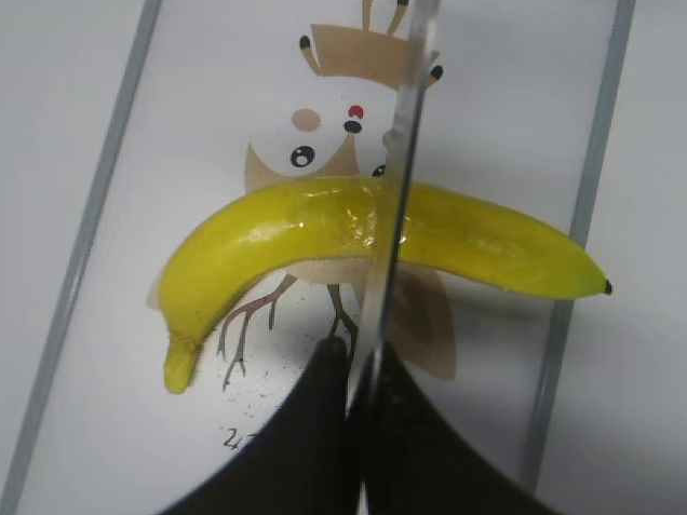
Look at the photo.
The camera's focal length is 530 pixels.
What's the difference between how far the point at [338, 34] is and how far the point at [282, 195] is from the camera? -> 3.2 centimeters
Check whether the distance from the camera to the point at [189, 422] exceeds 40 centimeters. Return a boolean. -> false
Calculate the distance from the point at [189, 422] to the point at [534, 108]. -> 20.7 centimeters
